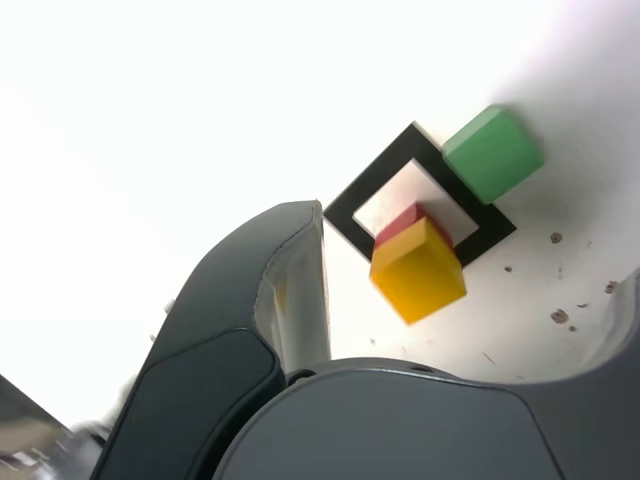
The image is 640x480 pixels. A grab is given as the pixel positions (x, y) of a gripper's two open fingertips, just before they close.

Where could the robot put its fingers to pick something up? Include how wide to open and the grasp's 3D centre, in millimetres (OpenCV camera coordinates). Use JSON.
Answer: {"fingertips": [[365, 294], [479, 229]], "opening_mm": 85, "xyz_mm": [65, 15, 251]}

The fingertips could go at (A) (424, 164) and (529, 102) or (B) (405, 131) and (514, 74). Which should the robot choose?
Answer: A

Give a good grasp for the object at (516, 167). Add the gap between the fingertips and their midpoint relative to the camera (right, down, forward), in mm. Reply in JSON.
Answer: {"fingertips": [[447, 183], [530, 114]], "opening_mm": 63, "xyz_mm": [110, -58, 251]}

